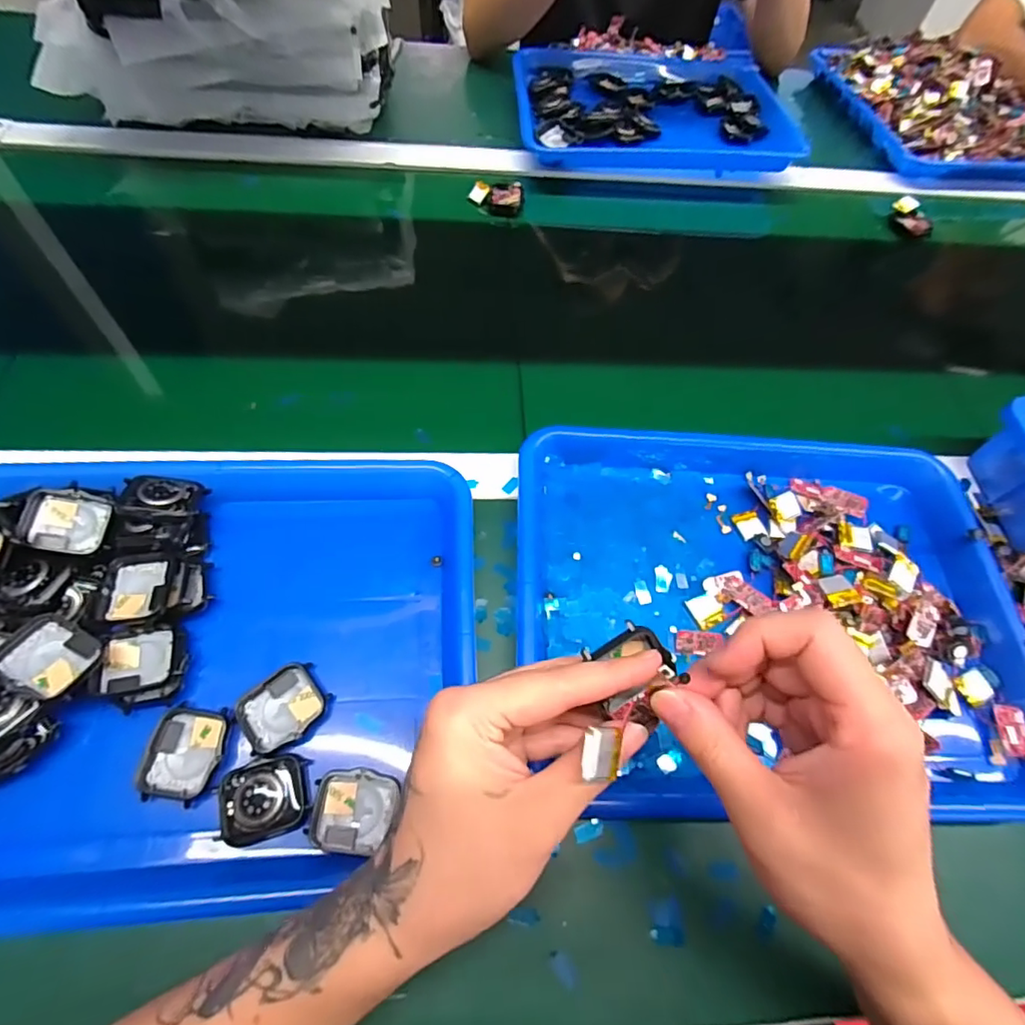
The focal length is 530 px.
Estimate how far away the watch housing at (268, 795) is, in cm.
27.8
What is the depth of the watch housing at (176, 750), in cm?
28.7
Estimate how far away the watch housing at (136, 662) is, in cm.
30.0
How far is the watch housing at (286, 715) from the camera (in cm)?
30.3
